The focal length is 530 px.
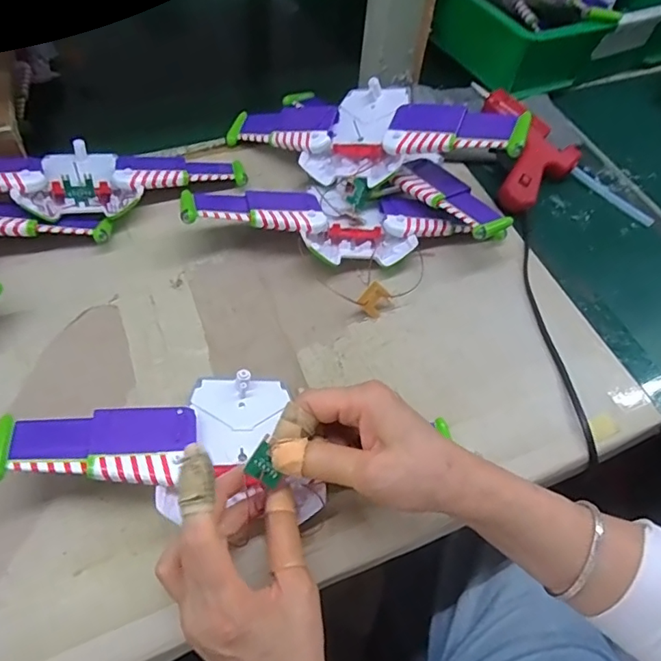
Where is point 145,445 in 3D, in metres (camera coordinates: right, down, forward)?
(-0.116, 0.072, 0.330)

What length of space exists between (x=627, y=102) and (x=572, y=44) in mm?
114

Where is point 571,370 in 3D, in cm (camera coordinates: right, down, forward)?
(19.5, 3.2, 42.9)

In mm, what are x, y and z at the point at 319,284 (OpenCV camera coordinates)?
(-10, -41, 466)

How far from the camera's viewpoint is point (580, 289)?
0.482 meters

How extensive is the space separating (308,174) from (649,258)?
13.52 inches

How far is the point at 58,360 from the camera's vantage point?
0.402 meters

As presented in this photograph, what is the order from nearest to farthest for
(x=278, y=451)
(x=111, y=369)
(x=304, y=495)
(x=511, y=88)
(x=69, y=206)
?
(x=278, y=451) → (x=304, y=495) → (x=111, y=369) → (x=69, y=206) → (x=511, y=88)

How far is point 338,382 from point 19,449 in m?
0.217

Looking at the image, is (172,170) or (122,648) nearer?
(122,648)

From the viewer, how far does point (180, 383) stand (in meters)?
0.399

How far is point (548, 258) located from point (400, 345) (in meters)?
0.179

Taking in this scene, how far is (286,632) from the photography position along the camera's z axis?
26.5cm

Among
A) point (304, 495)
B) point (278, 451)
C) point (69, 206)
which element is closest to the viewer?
point (278, 451)

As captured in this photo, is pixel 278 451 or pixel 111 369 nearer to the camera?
pixel 278 451

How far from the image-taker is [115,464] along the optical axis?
32.0cm

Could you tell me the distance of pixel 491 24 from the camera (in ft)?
1.947

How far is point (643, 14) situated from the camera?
60.8 cm

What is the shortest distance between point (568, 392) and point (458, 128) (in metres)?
0.236

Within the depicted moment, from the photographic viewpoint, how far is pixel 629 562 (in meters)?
0.291

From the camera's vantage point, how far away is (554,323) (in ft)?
1.503

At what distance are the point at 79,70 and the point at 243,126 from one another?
0.286 meters
